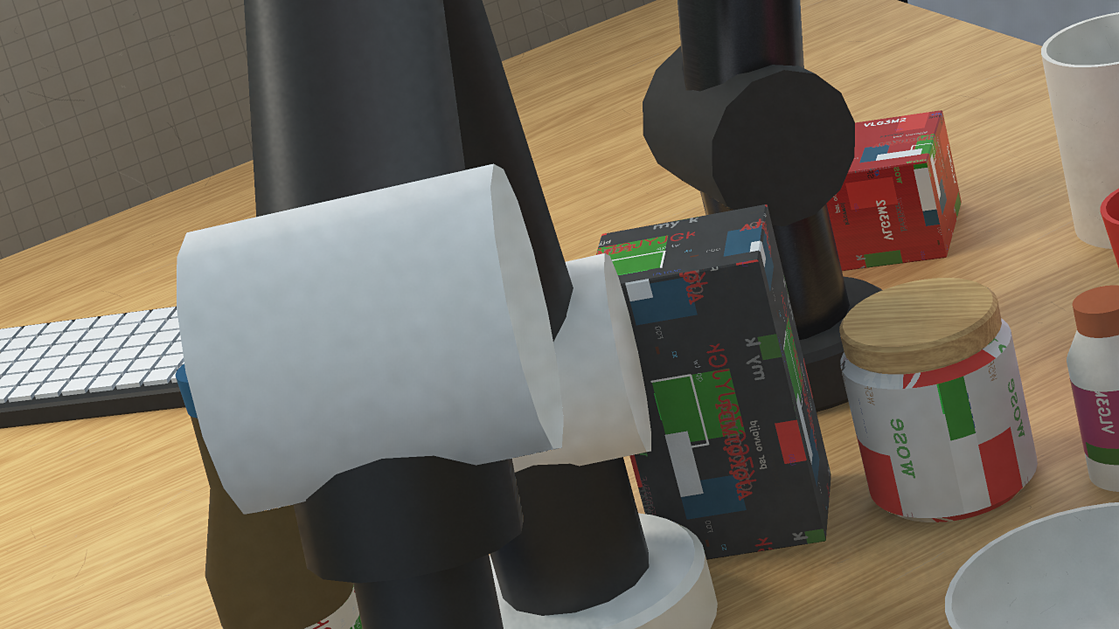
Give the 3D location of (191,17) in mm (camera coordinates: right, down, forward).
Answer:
(-270, -217, 2129)

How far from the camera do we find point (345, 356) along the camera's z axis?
897 mm

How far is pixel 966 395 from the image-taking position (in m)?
1.388

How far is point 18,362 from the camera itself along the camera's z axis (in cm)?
187.2

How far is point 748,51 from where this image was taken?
4.941 feet

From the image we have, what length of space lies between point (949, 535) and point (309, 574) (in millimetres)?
344

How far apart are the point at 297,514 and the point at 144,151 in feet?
4.028

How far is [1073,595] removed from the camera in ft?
4.304

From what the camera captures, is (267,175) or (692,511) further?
(692,511)

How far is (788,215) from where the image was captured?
1.526 m

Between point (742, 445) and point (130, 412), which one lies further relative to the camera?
point (130, 412)

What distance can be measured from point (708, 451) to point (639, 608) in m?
0.107

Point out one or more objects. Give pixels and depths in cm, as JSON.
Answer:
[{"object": "jar", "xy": [936, 400], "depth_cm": 138.7}]

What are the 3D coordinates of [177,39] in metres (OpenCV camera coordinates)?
(-0.280, -0.201, 2.129)

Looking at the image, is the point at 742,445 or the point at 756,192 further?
the point at 756,192

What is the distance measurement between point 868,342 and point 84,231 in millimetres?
885

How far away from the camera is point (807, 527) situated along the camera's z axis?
1.430 metres

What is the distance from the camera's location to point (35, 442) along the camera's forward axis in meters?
1.791
